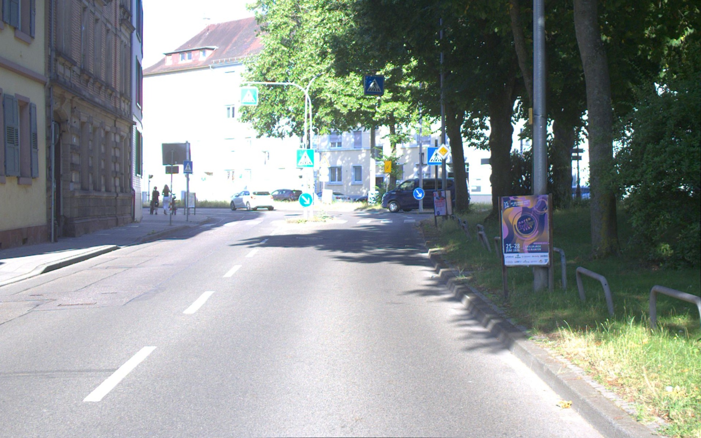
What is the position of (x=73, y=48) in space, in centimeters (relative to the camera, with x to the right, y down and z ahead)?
(-759, -455, 3451)

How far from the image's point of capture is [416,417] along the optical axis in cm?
826

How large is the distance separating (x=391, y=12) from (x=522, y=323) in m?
26.3

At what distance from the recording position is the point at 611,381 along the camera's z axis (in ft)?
29.2

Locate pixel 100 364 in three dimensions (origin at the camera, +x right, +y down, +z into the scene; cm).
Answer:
(-207, 124, 1045)

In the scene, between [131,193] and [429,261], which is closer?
[429,261]

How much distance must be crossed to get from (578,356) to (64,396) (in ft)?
13.6

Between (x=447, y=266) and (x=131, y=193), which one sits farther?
(x=131, y=193)

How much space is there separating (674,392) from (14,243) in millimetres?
22774

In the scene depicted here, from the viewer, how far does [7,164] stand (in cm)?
2886

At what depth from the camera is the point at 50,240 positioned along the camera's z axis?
30381 mm

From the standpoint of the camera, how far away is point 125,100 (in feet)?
152

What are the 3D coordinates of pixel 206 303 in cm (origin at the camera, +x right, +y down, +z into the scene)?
(-173, 109, 1533)

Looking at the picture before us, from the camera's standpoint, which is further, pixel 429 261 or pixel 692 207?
pixel 429 261

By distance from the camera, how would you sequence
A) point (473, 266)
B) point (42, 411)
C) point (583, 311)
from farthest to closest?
point (473, 266) → point (583, 311) → point (42, 411)

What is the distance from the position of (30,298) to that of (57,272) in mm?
5873

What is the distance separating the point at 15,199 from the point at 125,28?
1850 cm

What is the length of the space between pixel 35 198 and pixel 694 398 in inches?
994

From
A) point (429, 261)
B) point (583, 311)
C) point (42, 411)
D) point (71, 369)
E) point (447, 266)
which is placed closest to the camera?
point (42, 411)

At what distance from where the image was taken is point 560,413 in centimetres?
838

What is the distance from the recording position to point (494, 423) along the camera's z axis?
8.10m

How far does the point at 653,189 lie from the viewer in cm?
1677

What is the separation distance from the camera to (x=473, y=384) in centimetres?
952
